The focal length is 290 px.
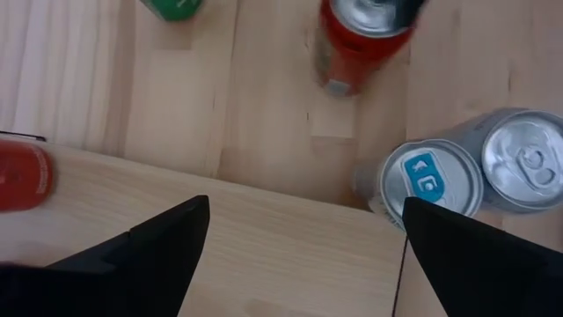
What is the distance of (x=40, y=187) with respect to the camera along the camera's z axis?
25.5 cm

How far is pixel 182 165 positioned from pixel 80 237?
11.3 cm

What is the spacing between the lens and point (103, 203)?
264mm

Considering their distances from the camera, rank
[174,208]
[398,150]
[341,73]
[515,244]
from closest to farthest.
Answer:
[515,244], [174,208], [398,150], [341,73]

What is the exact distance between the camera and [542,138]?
158 millimetres

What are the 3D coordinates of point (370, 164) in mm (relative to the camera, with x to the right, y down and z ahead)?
(86, 3, 281)

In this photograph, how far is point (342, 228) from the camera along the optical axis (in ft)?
0.787

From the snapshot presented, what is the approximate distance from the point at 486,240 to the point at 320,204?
0.576ft

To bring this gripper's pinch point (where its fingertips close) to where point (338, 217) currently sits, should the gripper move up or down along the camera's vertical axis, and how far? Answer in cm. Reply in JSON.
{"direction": "down", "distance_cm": 2.8}

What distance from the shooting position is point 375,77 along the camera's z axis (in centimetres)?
28.7

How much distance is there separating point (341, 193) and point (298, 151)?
60mm

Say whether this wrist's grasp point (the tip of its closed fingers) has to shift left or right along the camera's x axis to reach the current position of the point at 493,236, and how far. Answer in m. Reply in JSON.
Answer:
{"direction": "right", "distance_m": 0.043}

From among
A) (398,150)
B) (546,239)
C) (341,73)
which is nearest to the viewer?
(398,150)

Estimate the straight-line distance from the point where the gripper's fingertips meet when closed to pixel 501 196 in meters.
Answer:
0.121

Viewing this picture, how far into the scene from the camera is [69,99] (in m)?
0.325

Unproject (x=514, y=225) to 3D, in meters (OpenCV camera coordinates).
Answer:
(0.216, 0.060, 0.264)

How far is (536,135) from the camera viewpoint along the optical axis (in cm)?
15.9

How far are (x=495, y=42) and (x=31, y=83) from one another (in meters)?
0.508

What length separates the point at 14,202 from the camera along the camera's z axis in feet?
0.787

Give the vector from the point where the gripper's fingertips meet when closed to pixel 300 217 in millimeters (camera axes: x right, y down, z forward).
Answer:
(4, 29, 135)

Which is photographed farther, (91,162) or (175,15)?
(175,15)

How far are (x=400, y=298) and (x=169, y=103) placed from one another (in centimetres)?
30.9

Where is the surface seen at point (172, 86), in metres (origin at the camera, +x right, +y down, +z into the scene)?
(-0.121, -0.082, 0.311)

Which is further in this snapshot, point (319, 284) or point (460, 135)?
point (319, 284)

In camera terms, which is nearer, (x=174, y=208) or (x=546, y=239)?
(x=174, y=208)

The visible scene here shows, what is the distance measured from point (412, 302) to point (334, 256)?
102 millimetres

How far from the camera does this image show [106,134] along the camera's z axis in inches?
12.45
